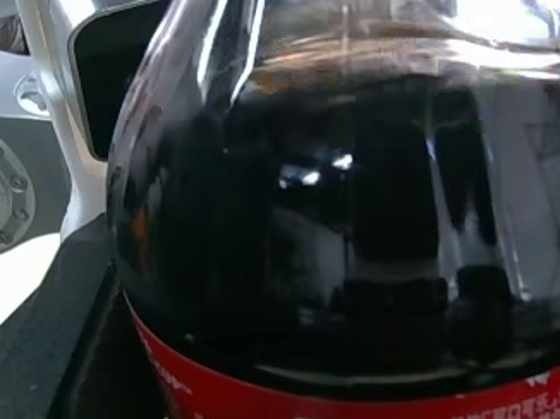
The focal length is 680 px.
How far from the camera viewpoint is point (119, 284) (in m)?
0.07

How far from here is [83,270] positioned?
0.235 ft

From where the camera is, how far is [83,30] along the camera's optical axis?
0.10m

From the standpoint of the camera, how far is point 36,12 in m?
0.11

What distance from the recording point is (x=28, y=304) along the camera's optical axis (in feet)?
0.22

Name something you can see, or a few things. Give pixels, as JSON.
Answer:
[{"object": "dark bottle", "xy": [397, 210]}]

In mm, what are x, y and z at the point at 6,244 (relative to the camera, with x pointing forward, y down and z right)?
(220, 11, -87)

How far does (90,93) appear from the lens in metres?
0.11

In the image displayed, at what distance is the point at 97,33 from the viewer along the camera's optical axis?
0.10 metres

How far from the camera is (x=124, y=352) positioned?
2.77 inches

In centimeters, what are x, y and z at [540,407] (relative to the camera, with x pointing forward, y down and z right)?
(5.6, 1.6, 2.2)
